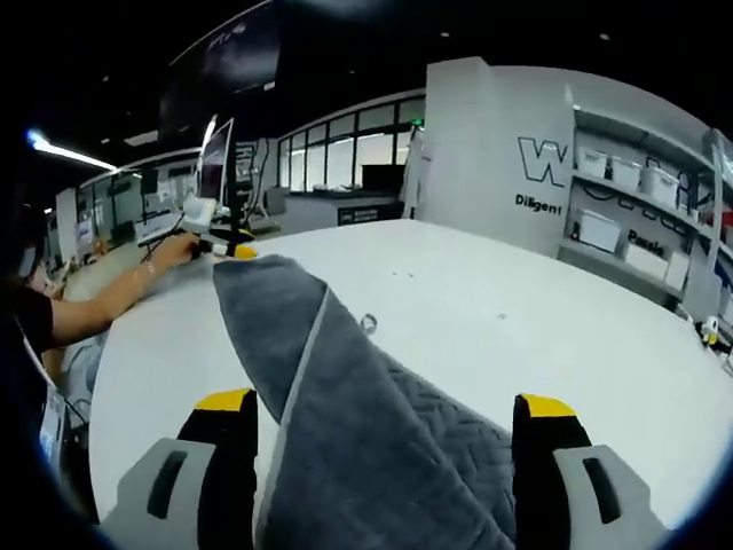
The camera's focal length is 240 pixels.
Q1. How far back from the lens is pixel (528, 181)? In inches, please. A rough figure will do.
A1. 78 in.

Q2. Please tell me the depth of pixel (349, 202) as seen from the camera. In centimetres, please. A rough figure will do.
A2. The camera is 234 cm from pixel (349, 202).

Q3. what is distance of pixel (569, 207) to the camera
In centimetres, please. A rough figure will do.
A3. The depth is 171 cm.

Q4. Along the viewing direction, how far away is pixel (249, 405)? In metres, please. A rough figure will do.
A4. 0.09 m from the camera.

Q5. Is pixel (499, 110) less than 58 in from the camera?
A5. No.

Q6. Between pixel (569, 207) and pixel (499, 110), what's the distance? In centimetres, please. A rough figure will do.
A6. 126 cm or so.

